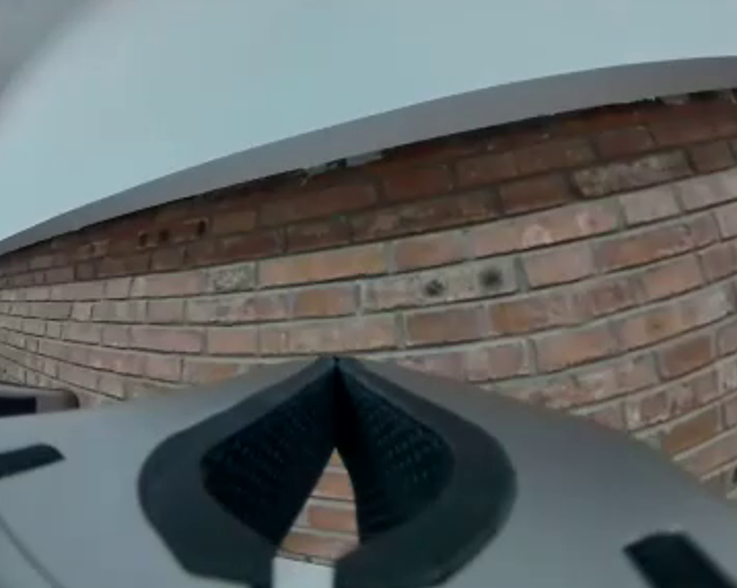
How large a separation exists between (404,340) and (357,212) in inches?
8.69

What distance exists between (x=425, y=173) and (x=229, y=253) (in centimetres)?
39.8

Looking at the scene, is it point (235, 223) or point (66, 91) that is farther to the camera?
point (66, 91)

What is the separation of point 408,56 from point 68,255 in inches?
43.22

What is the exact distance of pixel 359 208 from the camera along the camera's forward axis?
0.513 metres

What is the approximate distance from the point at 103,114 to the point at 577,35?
3.437ft

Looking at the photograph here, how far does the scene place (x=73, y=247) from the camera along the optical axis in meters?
0.727

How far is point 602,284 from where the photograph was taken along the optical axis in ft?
1.363

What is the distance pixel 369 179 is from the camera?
0.512 metres

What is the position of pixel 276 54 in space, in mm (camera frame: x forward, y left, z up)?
(421, 157, 413)

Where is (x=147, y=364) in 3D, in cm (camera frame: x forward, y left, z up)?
(59.5, 46.8, -17.7)

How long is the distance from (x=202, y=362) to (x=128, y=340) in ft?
0.790

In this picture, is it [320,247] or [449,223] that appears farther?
[320,247]

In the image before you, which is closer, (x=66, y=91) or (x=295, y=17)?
(x=295, y=17)

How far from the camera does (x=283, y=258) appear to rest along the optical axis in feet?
1.773

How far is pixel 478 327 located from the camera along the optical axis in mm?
455

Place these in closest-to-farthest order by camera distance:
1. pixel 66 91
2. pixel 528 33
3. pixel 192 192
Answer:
1. pixel 528 33
2. pixel 192 192
3. pixel 66 91

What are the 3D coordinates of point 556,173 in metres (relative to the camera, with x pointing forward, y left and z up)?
(0.439, -0.307, 0.176)

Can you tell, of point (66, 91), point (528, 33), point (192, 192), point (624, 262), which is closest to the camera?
point (528, 33)

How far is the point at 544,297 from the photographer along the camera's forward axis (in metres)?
0.436

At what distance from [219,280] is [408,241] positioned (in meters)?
0.367

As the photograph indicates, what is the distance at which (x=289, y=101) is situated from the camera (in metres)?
0.403

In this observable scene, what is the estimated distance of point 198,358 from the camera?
562mm
